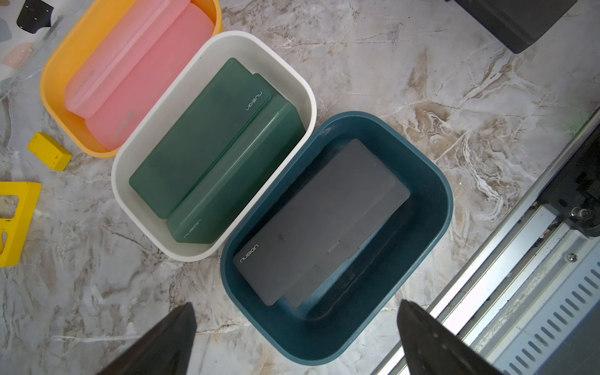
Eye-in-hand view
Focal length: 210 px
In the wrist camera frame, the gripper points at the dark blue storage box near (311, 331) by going down.
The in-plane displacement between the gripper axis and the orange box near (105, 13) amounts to twenty-five centimetres to the left and sixteen centimetres up.
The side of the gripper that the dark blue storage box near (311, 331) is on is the right.
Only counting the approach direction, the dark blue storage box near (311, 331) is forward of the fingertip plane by ten centimetres.
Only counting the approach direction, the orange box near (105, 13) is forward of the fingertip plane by twenty-nine centimetres.
